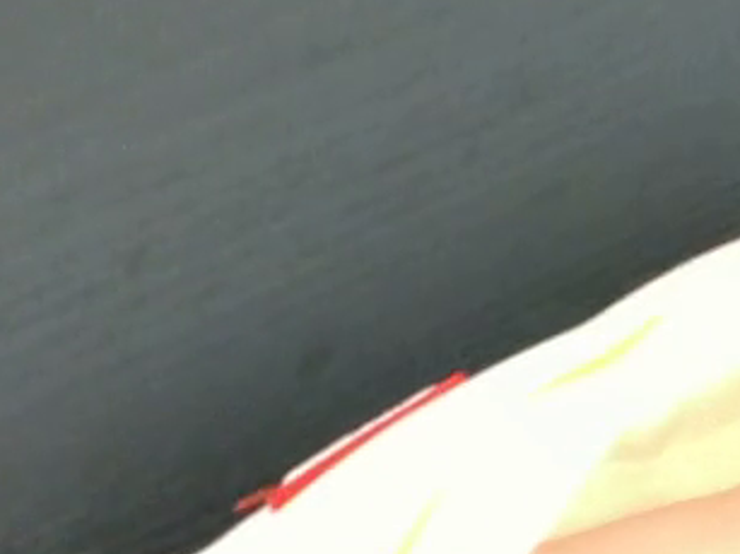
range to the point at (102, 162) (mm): 285
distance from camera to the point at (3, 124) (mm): 287
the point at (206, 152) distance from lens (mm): 286
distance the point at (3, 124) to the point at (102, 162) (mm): 20
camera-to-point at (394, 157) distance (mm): 288
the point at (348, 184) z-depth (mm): 286
